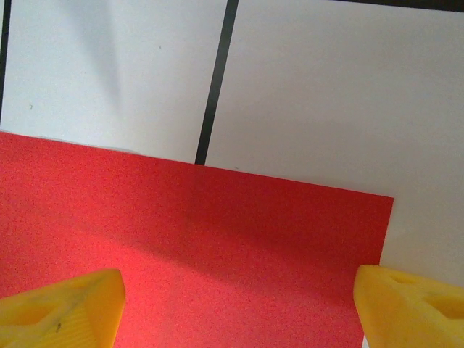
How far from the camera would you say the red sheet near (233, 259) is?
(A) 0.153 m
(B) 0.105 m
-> B
